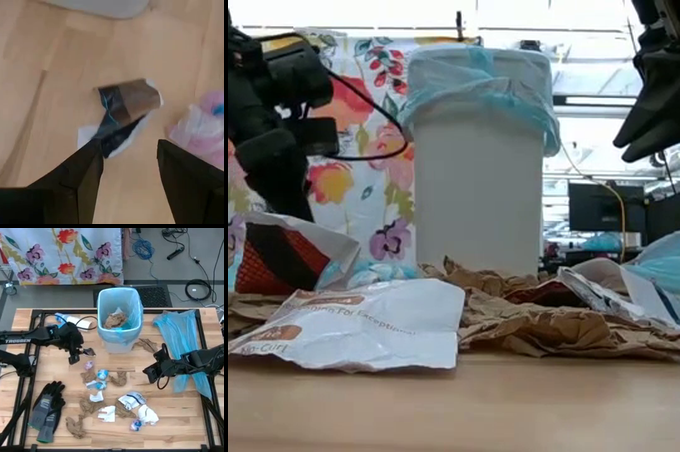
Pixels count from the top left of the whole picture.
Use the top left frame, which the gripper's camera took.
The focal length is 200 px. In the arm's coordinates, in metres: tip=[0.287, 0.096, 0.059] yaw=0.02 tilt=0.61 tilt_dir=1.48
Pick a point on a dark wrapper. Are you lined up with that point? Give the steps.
Dark wrapper: pixel (125, 107)
Going straight down, the gripper lands at: (121, 155)
Gap right in the image: about 0.000 m
Gap up in the image: about 0.032 m
Image right, in the arm's axes = (cos(yaw), sin(yaw)) = (cos(0.02), sin(0.02)) = (1.000, 0.020)
Image up, in the arm's axes = (-sin(yaw), cos(yaw)) = (-0.020, 1.000)
Move = gap right * image right + gap up * image up = 0.000 * (1.000, 0.020) + 0.032 * (-0.020, 1.000) = (-0.001, 0.032) m
New position = tip + move = (0.287, 0.096) + (-0.001, 0.032) = (0.286, 0.128) m
Length of the move = sqrt((-0.001)^2 + 0.032^2) = 0.032 m
Lined up (within 0.02 m)? 0.032 >= 0.02, so no
